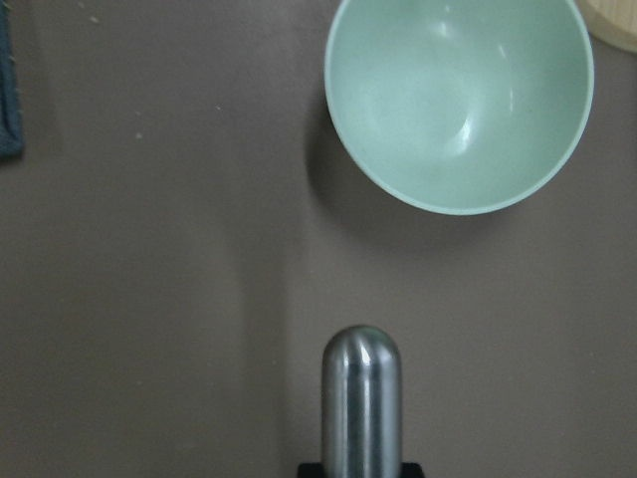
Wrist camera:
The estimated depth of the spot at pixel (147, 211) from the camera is 0.259m.
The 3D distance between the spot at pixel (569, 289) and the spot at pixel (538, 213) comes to 0.052m.
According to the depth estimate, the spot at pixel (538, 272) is 0.286m from the camera.
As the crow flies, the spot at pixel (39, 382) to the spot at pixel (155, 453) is 0.076m.
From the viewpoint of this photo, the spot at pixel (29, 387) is 0.256m away.
